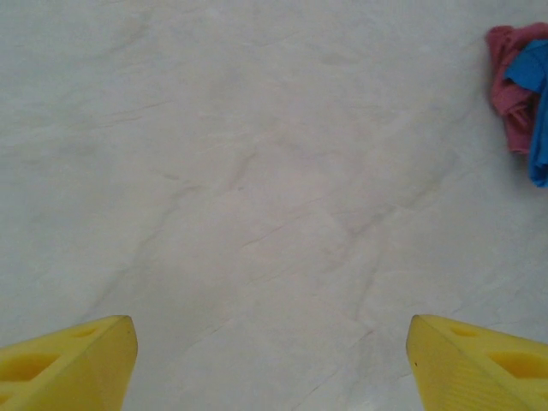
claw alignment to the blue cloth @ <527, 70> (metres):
0.26 right and 0.05 up
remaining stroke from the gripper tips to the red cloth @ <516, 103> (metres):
0.29
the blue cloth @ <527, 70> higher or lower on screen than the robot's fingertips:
higher
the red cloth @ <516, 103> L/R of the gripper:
right
